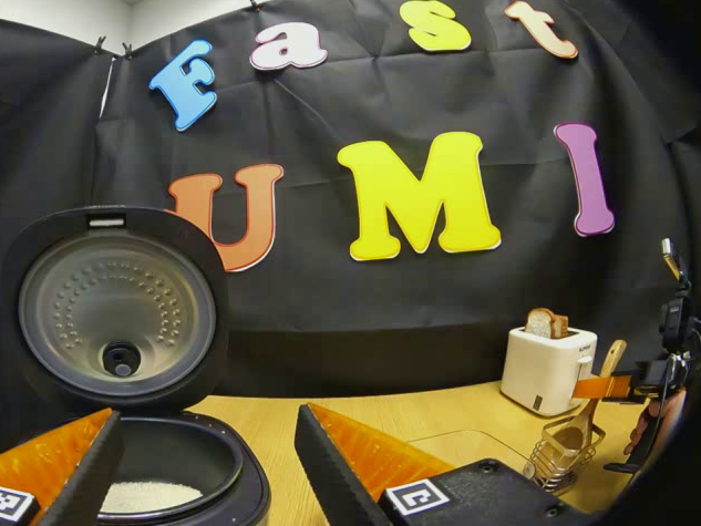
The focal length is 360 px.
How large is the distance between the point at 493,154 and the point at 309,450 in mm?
782

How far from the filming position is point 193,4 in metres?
1.227

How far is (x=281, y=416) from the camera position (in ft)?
2.158

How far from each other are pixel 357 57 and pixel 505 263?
0.659 m

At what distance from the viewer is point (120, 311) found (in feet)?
0.934

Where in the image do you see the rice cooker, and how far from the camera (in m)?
(171, 516), 0.154 m

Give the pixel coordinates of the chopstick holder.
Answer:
(564, 455)

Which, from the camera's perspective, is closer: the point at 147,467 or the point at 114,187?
the point at 147,467

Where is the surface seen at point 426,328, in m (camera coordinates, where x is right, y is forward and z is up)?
(0.175, 0.755, -0.156)

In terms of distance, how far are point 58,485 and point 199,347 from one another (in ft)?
0.955

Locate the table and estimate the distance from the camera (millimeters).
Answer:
[460, 411], 647 millimeters

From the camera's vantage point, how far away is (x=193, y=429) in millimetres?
300

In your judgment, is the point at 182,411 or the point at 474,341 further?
the point at 474,341

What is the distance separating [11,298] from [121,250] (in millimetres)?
125

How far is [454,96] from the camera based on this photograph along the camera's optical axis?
74.1 cm

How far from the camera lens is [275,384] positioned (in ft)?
2.576

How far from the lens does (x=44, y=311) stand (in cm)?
23.7

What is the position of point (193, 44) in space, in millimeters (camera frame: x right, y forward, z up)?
(-427, 870, 829)

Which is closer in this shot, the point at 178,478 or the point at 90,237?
the point at 90,237

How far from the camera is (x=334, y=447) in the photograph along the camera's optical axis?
0.112 meters
